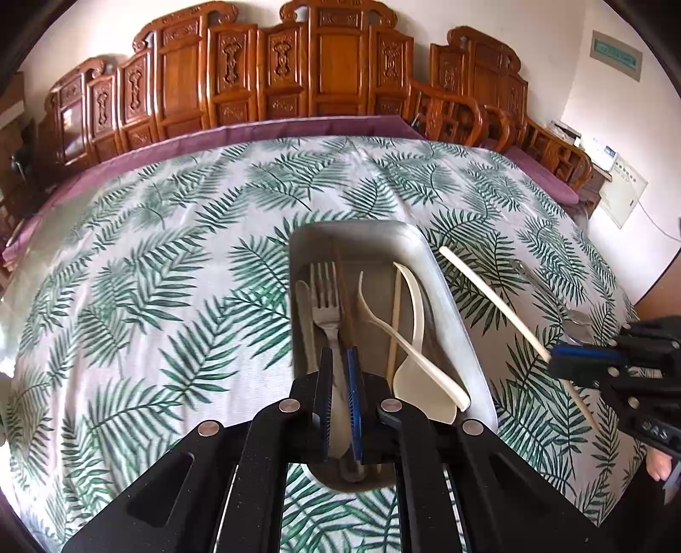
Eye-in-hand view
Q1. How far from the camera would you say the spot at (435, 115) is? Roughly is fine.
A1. 31 inches.

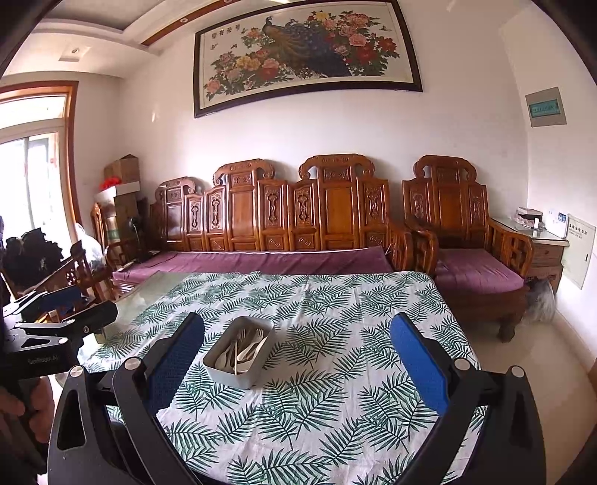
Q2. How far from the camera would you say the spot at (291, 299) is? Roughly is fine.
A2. 31 inches.

